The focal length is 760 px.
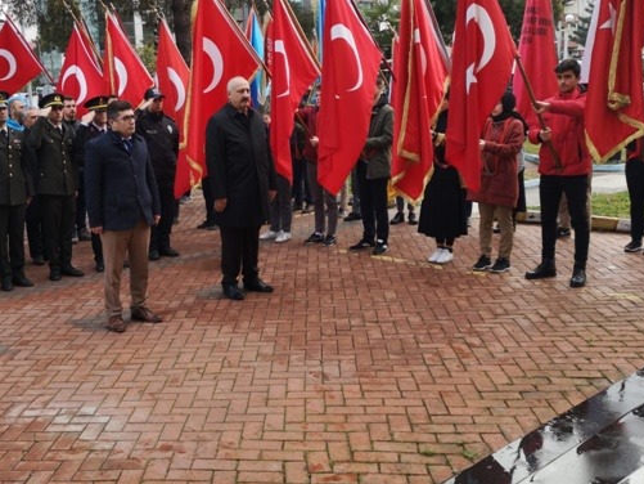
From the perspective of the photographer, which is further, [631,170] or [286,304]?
[631,170]

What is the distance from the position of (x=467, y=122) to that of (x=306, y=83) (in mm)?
2116

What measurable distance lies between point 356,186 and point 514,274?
319 cm

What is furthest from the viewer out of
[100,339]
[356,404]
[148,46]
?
[148,46]

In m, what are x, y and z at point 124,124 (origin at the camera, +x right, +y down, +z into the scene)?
(-1.76, -1.05, 6.65)

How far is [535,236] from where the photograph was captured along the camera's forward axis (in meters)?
10.8

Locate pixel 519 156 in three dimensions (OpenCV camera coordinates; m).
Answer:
(2.17, -0.95, 8.66)

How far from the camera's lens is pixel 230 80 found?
8.03 meters

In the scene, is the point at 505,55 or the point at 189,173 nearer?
the point at 505,55

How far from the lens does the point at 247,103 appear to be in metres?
7.50

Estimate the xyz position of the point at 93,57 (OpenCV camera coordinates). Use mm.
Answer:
(-3755, -3034, 12198)

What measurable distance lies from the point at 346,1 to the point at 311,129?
106 inches

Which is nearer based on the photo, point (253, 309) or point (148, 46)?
point (253, 309)

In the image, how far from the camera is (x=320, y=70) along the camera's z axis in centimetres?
876

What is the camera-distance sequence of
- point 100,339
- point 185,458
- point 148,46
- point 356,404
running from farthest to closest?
point 148,46
point 100,339
point 356,404
point 185,458

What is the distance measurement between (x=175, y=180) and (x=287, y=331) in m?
3.56

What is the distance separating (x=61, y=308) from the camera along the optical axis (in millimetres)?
7540

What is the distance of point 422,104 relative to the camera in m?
8.14

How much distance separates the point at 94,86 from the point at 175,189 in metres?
3.92

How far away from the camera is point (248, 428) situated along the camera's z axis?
463 cm

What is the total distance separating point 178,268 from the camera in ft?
30.3

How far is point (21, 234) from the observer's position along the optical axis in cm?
865

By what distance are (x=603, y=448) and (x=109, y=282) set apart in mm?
4229
